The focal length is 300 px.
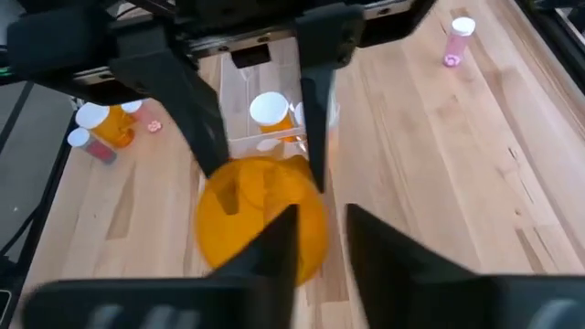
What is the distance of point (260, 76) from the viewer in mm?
471

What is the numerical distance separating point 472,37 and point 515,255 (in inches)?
12.40

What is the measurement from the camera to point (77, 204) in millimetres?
417

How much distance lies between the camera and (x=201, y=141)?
13.8 cm

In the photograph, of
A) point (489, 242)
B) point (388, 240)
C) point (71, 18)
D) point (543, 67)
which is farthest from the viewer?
point (543, 67)

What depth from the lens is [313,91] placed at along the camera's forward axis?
13.3 cm

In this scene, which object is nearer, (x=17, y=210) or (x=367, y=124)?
(x=367, y=124)

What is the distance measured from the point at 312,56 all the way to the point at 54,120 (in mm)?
578

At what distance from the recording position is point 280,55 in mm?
479

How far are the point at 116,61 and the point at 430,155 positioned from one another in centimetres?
33.7

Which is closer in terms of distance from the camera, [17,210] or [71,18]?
[71,18]

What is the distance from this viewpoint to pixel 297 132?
0.33m

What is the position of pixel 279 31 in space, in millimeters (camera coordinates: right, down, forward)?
(-9, -61, 136)

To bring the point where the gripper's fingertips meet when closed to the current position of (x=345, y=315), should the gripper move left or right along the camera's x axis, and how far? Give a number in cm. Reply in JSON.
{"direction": "right", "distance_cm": 3.6}

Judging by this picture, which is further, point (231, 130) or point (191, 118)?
point (231, 130)

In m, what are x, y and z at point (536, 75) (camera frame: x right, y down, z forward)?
(0.314, -0.117, 0.387)

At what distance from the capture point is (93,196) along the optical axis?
0.42 meters

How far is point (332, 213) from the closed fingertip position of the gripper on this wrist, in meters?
0.24

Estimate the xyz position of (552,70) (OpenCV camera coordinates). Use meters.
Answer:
(0.335, -0.123, 0.385)

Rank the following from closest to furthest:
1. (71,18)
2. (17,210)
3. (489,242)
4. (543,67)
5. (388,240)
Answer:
(388,240), (71,18), (489,242), (543,67), (17,210)

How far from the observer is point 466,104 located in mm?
384

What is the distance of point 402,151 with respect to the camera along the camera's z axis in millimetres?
369

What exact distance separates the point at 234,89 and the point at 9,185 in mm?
378

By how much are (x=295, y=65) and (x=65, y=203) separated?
1.298ft

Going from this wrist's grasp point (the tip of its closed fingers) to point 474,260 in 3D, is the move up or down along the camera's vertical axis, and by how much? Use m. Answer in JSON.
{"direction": "down", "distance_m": 0.079}

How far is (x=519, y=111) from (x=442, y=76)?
0.343ft

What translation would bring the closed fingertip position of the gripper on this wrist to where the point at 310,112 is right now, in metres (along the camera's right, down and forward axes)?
(-0.005, -0.042, 0.026)
